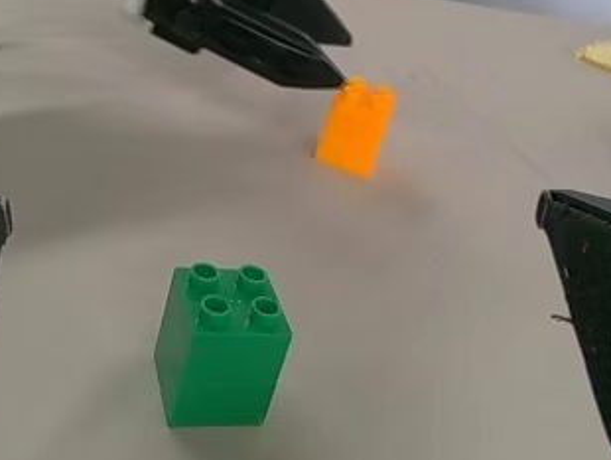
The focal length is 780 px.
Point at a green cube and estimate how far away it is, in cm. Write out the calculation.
Pixel: (225, 334)
Edges: (223, 269), (223, 425)
Span in pixels = 425 - 269 = 156 px
Actual span ≈ 4.8 cm
Distance from the camera = focal length × actual span / span in pixels = 780 × 4.8 / 156 = 24.0 cm
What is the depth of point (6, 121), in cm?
37.5
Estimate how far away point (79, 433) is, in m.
0.225
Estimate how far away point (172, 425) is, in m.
0.236
